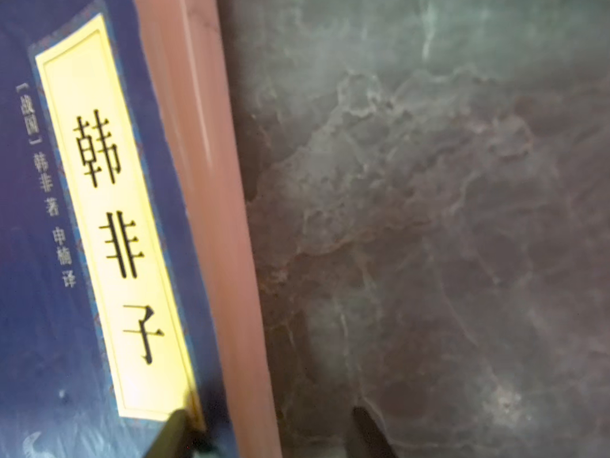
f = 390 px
how far away is the table at (559, 233) from the camera in this shot Answer: Approximately 3.9 inches.
Find the distance between the yellow label at (111, 210) and the camera. Answer: Approximately 3.6 inches.
Work out how far the spot at (567, 435) is from the camera's viewpoint. Answer: Approximately 4.1 inches.
